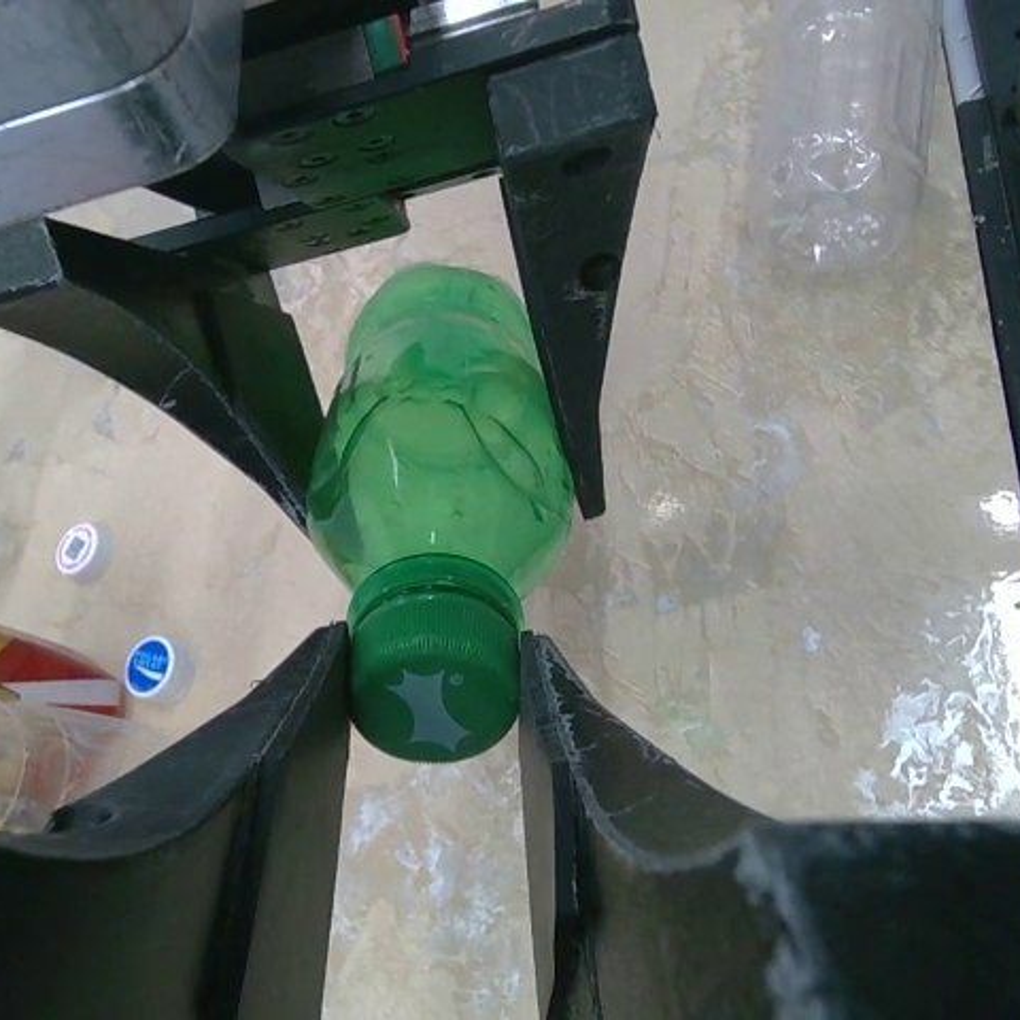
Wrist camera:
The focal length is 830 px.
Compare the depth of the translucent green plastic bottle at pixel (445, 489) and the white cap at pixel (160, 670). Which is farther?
The white cap
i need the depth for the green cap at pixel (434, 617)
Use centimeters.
13.5 cm
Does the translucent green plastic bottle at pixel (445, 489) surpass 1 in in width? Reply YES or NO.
YES
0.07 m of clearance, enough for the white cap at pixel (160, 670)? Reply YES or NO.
YES
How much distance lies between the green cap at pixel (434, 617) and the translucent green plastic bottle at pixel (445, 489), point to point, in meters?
0.035 m
